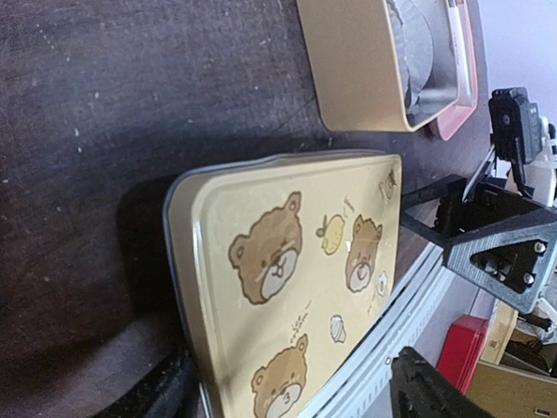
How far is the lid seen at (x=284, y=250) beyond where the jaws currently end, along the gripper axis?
3.1cm
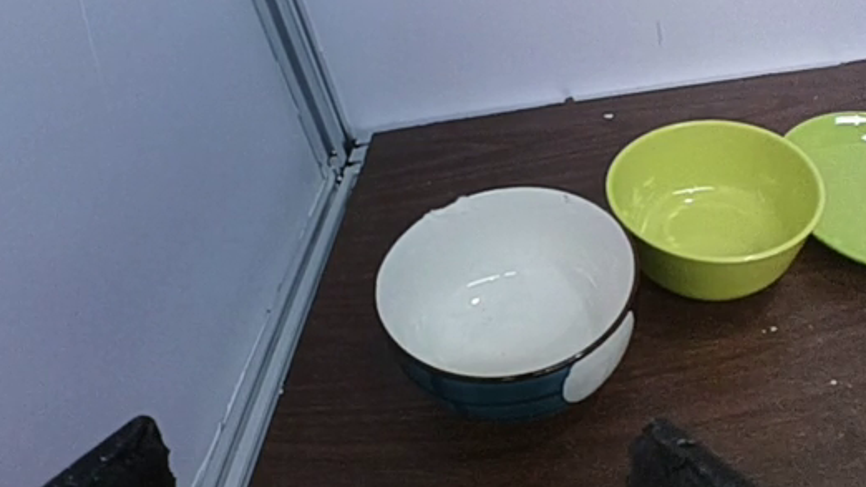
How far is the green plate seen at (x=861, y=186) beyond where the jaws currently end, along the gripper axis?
17.2cm
